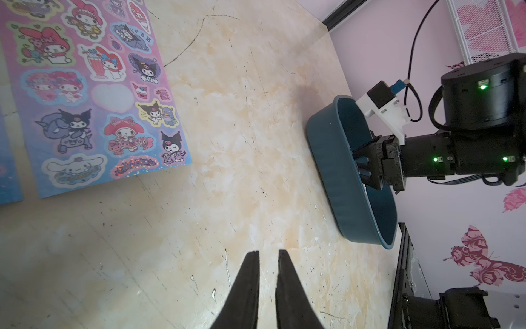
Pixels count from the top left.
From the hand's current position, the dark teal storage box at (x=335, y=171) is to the right.
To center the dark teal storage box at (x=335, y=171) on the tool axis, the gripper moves 11.3 centimeters right and 6.2 centimeters down.
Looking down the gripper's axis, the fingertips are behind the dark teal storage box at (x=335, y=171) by 19.0 centimeters.
